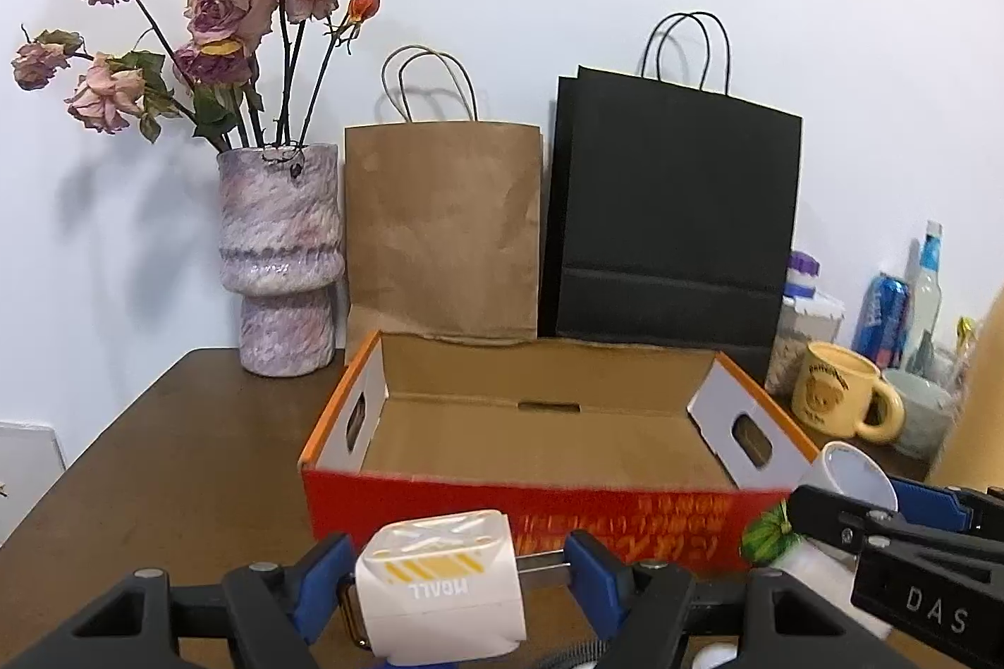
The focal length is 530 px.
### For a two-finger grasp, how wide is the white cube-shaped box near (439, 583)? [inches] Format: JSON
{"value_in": 1.6}

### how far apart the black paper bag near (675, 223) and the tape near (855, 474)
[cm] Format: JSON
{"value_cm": 36.1}

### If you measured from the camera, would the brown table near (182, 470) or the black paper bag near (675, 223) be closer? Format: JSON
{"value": "brown table"}

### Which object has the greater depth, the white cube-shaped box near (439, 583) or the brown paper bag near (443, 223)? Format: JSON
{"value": "brown paper bag"}

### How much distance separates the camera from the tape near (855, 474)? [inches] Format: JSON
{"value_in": 7.0}

